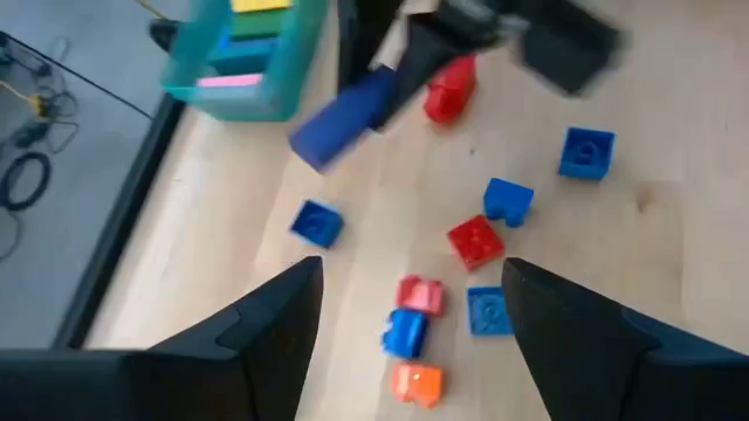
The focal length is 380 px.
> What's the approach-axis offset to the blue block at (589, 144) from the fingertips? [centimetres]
18.3 centimetres
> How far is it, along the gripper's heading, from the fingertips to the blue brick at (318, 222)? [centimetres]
20.1 centimetres
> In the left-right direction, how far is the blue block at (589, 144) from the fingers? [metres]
right: 0.145 metres
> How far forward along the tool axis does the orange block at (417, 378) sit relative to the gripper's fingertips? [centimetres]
10.0 centimetres
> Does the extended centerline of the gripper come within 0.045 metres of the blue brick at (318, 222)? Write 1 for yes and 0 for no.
0
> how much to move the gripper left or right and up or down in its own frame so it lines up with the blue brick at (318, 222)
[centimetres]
left: 6.0 centimetres, down: 6.0 centimetres
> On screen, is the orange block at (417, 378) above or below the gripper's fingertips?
below
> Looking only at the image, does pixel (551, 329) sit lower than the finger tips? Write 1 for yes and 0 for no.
1
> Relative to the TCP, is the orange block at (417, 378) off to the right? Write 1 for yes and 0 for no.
1
